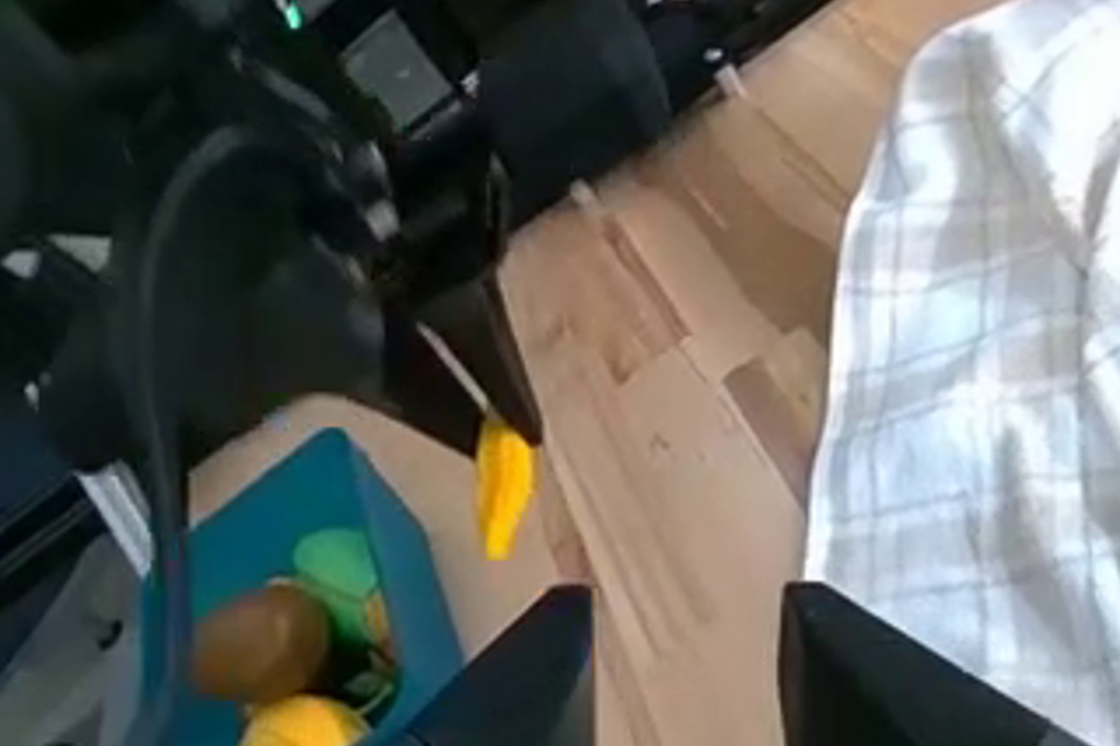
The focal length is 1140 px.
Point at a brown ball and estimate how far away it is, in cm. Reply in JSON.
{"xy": [264, 639], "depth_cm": 47.3}
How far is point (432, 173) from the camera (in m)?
0.294
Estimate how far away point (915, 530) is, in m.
0.408
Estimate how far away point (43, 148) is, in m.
0.192
